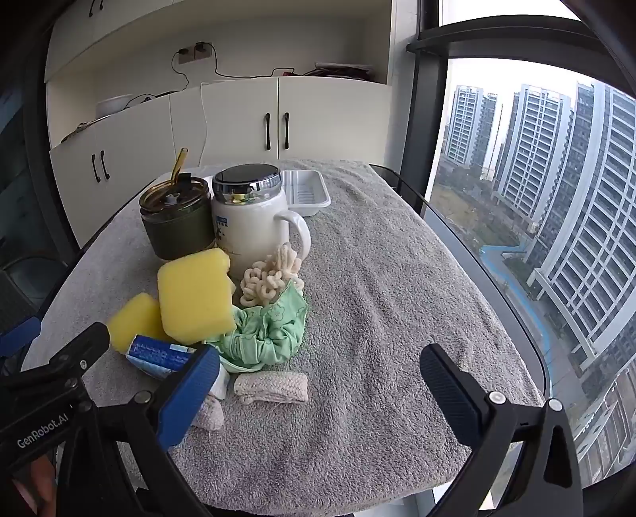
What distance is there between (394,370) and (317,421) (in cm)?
8.1

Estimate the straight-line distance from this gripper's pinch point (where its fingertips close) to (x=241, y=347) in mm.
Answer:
76

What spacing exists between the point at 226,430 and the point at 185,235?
0.635ft

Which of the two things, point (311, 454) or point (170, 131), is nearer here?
point (311, 454)

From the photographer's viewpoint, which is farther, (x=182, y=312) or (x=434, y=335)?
(x=434, y=335)

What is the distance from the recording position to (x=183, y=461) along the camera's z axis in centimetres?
12.5

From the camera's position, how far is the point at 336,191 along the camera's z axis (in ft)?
1.63

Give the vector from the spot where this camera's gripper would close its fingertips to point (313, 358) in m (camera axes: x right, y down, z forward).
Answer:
(-0.005, 0.037, 0.079)

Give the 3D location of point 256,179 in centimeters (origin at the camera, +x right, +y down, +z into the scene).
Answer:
(-5.9, -9.1, 21.5)

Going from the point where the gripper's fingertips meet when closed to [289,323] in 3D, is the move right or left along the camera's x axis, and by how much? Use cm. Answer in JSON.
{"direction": "left", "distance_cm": 2.4}

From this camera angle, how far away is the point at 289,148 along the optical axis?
74.3cm

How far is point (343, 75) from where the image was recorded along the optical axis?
0.67 meters

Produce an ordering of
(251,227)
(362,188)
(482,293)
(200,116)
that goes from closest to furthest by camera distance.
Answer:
(251,227)
(482,293)
(362,188)
(200,116)

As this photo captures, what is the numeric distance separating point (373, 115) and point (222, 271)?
0.79 metres

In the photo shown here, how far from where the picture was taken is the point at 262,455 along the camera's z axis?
0.460 feet

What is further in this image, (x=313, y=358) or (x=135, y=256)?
(x=135, y=256)

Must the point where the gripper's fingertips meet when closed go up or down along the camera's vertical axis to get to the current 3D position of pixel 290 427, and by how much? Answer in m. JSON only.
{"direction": "down", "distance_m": 0.080}

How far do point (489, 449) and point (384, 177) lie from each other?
0.71 meters

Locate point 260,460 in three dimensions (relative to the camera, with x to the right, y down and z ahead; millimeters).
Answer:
(-42, 135, 137)

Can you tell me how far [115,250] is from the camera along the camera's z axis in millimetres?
321

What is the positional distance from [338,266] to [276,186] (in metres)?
0.13

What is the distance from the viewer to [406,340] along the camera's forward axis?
0.22 meters

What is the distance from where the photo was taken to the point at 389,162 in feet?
2.64

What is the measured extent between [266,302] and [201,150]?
0.75 meters

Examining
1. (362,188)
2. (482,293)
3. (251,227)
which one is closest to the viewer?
(251,227)

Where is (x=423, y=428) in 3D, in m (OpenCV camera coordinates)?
(0.085, 0.123, 0.156)

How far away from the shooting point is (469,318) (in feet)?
0.79
